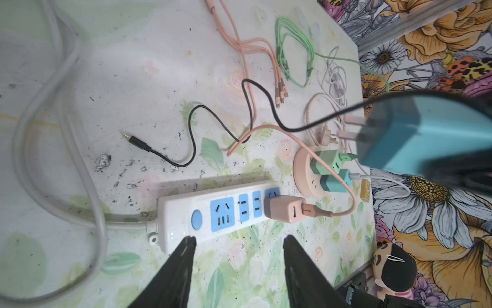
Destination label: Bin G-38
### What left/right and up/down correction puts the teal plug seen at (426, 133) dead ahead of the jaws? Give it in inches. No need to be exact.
Right: 4 inches, then up: 2 inches

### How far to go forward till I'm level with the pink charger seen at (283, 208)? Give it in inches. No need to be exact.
About 4 inches

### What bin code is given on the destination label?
G-38

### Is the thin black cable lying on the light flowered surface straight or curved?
Curved

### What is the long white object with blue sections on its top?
A power strip

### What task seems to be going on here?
Plugging in or unplugging chargers

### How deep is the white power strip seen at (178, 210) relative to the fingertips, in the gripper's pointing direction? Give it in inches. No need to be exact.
About 3 inches

